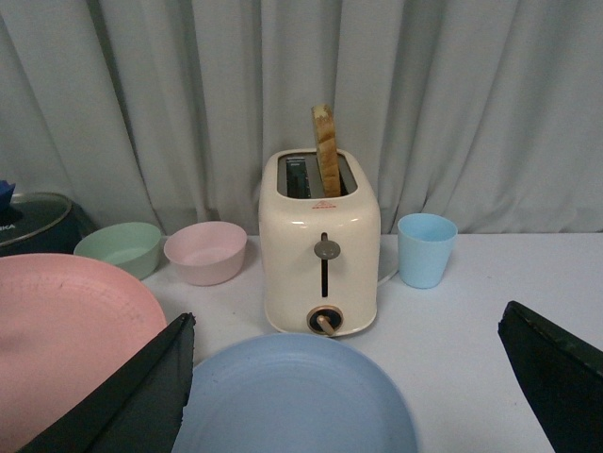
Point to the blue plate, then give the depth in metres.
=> <293, 397>, 0.36 meters
